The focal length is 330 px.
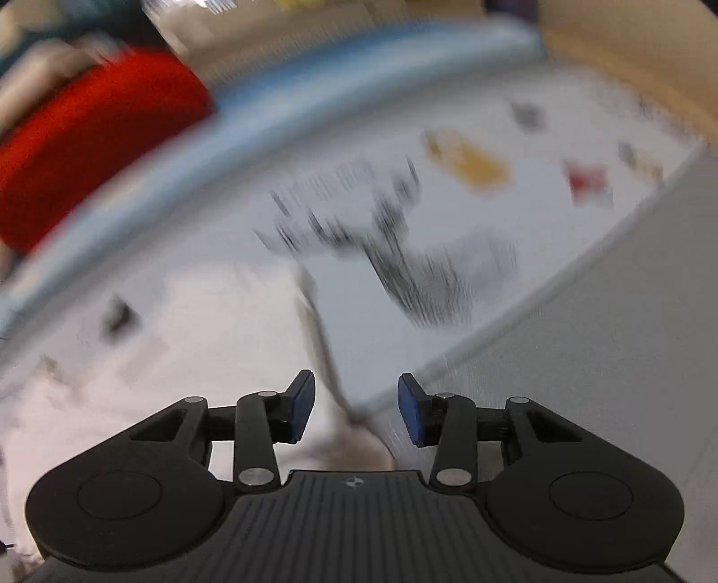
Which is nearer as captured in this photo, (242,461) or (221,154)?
(242,461)

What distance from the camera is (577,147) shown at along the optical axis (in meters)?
0.346

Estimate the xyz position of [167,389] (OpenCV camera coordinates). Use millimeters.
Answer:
(-171, 79, 262)

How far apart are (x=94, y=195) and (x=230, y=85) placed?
0.510m

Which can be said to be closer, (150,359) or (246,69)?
(150,359)

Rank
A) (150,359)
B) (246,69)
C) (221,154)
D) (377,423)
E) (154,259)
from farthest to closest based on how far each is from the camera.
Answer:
(246,69) > (221,154) > (154,259) > (150,359) > (377,423)

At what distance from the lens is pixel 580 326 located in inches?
8.60

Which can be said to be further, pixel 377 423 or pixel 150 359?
pixel 150 359

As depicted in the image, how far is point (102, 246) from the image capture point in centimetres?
42.3

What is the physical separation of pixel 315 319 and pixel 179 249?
22.7 cm

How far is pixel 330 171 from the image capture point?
0.392 meters

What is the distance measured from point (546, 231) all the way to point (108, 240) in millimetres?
596

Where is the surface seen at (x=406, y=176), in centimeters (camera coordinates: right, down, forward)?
(5.6, -14.3, 35.9)

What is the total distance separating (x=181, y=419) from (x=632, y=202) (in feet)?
1.450

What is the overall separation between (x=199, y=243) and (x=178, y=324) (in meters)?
0.116

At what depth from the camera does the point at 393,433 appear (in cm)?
20.8

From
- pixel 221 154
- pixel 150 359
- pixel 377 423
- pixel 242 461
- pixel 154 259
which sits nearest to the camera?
pixel 242 461

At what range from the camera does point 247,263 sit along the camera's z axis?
0.329m

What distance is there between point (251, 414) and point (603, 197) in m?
0.397

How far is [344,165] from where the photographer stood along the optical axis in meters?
0.394

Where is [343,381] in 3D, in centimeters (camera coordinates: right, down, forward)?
(-1.0, 5.7, 23.7)

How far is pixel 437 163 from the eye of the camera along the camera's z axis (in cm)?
36.3

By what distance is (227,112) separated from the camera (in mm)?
620
